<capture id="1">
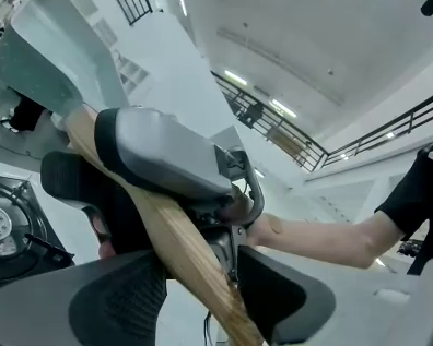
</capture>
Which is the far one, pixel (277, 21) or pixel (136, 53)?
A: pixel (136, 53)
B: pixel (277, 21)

B

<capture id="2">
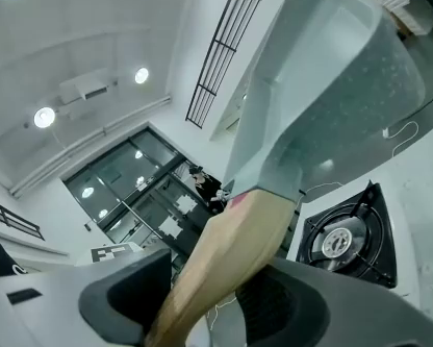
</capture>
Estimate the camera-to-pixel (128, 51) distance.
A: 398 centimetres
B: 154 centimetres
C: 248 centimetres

A

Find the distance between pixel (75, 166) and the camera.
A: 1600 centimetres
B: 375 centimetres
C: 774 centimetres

B

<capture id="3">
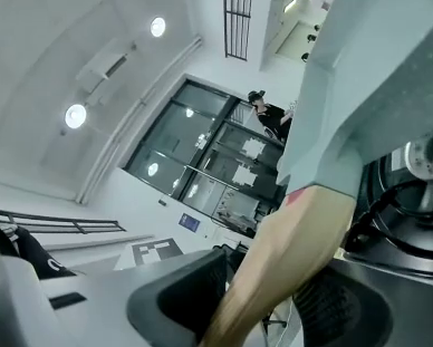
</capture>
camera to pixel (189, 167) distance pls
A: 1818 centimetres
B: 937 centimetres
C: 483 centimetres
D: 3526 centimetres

C

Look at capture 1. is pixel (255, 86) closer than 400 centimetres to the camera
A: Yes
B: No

B

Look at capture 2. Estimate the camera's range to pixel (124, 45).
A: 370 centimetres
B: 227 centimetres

A

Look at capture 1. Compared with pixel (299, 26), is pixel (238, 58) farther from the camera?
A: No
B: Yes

B

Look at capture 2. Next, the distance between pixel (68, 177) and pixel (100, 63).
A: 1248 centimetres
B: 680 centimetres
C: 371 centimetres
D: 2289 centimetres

C

